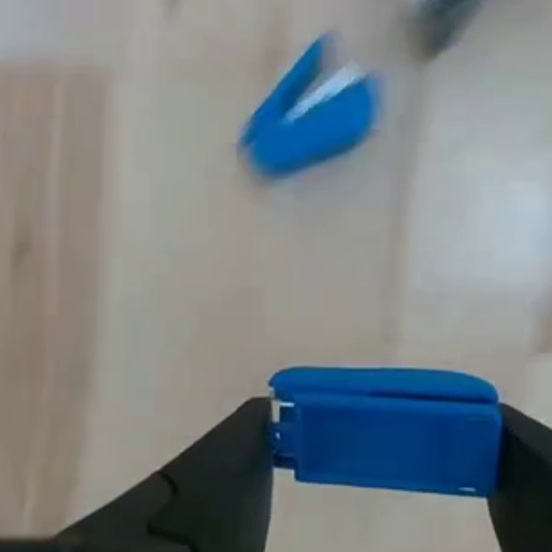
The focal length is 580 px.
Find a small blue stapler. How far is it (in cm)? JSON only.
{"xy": [384, 427], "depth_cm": 9.4}
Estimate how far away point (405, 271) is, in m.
0.177
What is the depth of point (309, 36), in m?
0.174
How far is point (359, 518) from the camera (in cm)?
18.4
